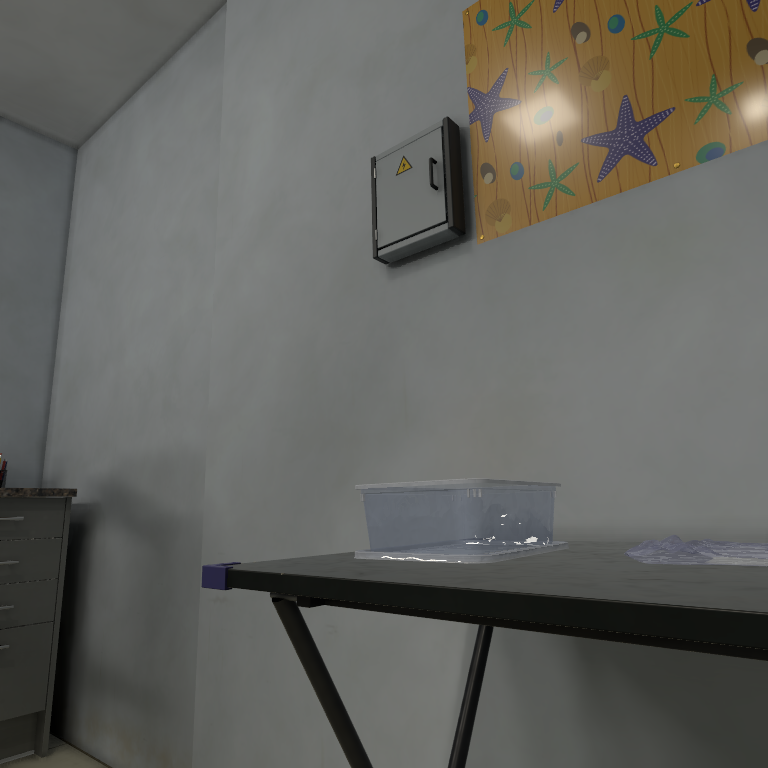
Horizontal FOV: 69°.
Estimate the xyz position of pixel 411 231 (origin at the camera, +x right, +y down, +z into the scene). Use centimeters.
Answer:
(5.8, -32.0, 118.1)

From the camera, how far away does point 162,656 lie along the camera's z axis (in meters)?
1.750

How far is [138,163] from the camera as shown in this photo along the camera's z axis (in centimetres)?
244.2

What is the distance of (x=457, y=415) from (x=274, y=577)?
63.0cm

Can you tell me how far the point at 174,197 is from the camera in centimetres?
217.2

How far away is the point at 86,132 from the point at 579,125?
2.725 meters

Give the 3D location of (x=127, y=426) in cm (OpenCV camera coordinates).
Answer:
(-97.3, 16.1, 213.5)

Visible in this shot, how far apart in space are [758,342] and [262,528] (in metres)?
1.126

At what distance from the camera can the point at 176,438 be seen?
1893 mm

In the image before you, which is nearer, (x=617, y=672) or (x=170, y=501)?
(x=617, y=672)

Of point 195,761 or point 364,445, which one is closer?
point 364,445

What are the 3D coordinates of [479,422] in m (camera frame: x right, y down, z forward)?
(0.180, 0.072, 1.059)

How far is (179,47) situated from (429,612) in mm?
2602

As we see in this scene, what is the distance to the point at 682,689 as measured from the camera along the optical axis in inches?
30.85

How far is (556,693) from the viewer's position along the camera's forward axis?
89.3 centimetres

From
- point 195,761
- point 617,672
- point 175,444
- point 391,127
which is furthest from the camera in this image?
point 175,444

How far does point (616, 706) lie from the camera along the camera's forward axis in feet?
2.737

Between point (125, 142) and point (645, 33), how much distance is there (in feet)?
7.691

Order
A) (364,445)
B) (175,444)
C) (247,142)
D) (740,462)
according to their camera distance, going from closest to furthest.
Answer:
(740,462)
(364,445)
(247,142)
(175,444)

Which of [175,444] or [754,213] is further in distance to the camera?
[175,444]

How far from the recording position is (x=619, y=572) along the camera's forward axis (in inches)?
18.31

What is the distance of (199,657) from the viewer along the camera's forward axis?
4.942ft

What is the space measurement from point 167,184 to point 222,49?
54.0cm
